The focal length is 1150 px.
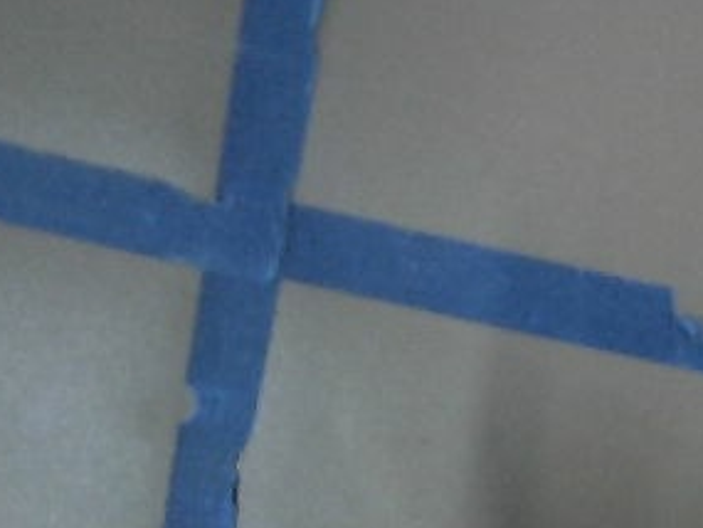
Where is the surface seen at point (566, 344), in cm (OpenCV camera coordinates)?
(2.8, 1.0, 14.7)

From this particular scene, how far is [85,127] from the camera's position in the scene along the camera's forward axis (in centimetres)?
15.0

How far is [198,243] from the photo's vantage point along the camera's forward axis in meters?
0.151

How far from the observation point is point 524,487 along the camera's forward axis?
15.2 centimetres

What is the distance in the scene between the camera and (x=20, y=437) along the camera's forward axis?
0.160 meters

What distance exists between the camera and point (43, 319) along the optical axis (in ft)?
0.512

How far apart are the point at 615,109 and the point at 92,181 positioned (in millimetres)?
66

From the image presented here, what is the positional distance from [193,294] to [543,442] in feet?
0.164

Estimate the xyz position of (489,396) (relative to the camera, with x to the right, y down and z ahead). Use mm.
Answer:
(18, 17, 150)

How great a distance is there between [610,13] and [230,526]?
0.277 ft

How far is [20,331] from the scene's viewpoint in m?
0.157

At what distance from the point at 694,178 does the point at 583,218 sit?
1.5cm

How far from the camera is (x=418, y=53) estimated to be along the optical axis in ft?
0.466

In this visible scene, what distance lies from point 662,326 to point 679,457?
1.8 centimetres

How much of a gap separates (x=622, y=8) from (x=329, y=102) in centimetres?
3.7

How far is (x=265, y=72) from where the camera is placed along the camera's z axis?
0.145 m

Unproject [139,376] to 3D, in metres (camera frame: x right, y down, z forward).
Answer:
(-0.028, 0.015, 0.156)

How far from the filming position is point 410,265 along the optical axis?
0.148 metres
